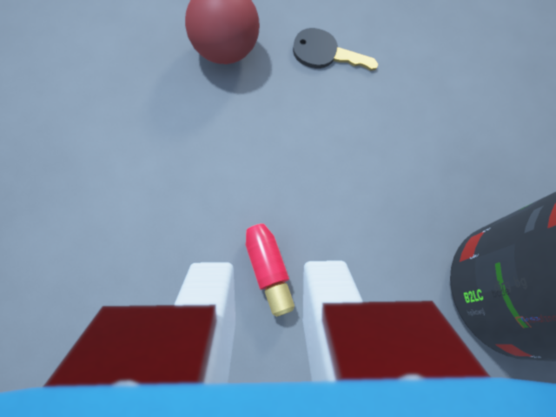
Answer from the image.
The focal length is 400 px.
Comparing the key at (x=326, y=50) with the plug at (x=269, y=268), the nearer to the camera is the plug.
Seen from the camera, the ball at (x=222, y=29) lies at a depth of 19.8 cm.
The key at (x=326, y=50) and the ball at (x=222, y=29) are 6.7 cm apart.
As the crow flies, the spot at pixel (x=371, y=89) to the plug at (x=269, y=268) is 12.5 cm.
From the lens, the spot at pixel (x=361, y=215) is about 20.7 cm away.
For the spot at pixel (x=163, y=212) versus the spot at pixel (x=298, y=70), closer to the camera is the spot at pixel (x=163, y=212).
